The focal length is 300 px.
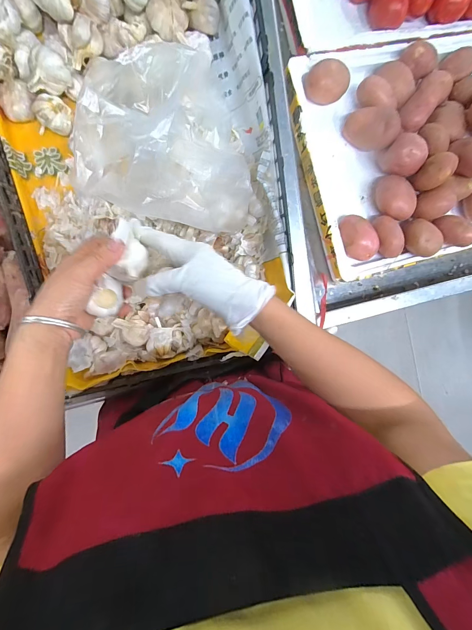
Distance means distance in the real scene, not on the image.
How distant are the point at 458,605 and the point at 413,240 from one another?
650 millimetres

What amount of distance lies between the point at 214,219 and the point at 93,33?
0.989 feet

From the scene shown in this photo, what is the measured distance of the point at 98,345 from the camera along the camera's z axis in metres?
0.457

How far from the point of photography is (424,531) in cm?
16.6

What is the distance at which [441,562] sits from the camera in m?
0.156

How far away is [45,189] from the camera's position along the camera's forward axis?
47.1 centimetres

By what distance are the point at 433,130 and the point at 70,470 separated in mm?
881

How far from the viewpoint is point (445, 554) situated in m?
0.159

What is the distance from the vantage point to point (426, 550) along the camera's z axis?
160 millimetres

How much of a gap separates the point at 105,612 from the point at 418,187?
0.818 metres

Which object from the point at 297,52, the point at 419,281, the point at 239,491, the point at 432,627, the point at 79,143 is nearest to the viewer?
the point at 432,627

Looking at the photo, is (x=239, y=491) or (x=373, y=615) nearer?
(x=373, y=615)

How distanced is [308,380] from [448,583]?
0.667 feet

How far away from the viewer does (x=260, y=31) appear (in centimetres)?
39.0

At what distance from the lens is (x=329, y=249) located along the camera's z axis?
2.114 feet

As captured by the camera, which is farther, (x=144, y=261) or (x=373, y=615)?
(x=144, y=261)

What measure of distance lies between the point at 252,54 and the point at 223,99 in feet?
0.301

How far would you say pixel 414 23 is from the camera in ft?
2.339

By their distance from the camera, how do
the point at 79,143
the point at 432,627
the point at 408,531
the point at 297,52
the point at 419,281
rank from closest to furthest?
the point at 432,627 < the point at 408,531 < the point at 79,143 < the point at 297,52 < the point at 419,281

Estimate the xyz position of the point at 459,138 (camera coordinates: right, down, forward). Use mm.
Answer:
(510, -402, 692)

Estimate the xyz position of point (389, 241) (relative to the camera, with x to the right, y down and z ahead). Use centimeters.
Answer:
(32.5, -15.5, 64.2)

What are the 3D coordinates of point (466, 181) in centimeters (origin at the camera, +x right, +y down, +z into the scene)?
(52.6, -30.4, 69.2)

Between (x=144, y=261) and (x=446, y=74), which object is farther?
(x=446, y=74)
